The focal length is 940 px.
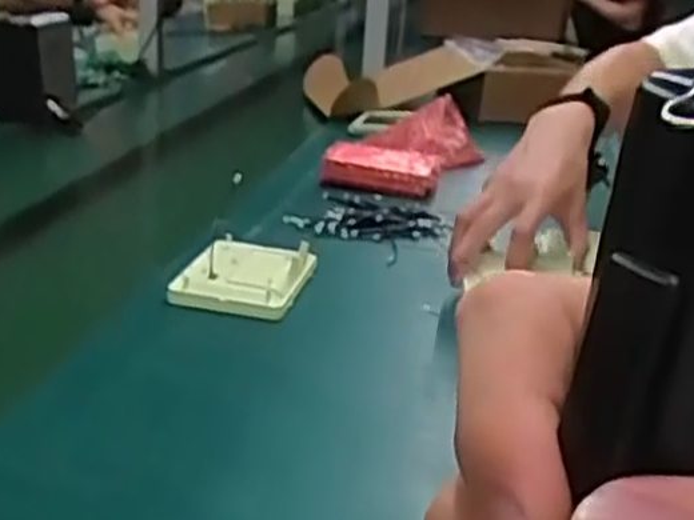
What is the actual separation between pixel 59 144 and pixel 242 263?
69.5 centimetres

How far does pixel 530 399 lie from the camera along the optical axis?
0.15 meters

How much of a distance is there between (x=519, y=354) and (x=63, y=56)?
1341 millimetres

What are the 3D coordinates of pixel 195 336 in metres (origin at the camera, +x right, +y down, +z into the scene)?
(-0.118, 0.060, 0.725)

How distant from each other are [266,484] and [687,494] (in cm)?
41.4

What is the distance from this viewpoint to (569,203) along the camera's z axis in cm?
81.8

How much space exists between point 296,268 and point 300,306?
0.163ft

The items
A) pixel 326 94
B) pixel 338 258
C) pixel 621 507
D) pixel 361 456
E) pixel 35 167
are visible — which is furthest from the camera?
pixel 326 94

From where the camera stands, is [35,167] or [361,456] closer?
[361,456]

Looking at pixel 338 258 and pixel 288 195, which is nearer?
pixel 338 258

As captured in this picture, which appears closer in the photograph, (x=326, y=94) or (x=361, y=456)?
(x=361, y=456)

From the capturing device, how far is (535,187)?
2.638ft

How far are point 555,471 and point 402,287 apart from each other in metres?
0.70

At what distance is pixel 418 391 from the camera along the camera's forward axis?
2.194ft

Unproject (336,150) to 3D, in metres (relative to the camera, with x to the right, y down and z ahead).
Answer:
(-0.012, -0.130, 1.111)

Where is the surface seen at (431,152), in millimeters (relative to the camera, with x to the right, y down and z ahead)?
(108, -137, 1202)

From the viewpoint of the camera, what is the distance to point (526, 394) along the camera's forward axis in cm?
15.0

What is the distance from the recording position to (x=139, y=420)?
0.60 m

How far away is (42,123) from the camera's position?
1353 mm

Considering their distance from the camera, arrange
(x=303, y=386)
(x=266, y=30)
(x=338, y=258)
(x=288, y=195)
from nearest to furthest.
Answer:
(x=303, y=386) < (x=338, y=258) < (x=288, y=195) < (x=266, y=30)

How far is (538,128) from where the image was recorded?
2.674 ft

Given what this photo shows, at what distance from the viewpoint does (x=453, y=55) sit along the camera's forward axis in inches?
62.46

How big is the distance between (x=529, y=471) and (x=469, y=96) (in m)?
1.59
